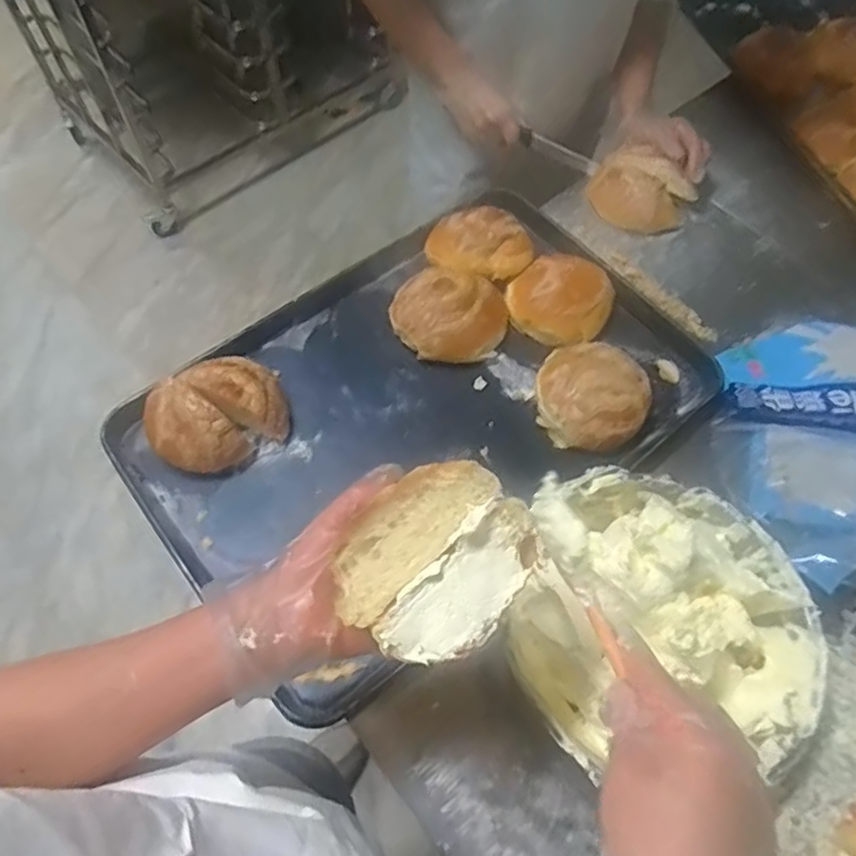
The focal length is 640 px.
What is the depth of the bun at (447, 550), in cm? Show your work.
Endpoints: (500, 480), (374, 640)
Physical size ≈ 13.0 cm
Size in the image = √((500 - 374)² + (640 - 480)²) = 204 px
Distance = focal length × physical size / size in the image = 640 × 13.0 / 204 = 40.8 cm
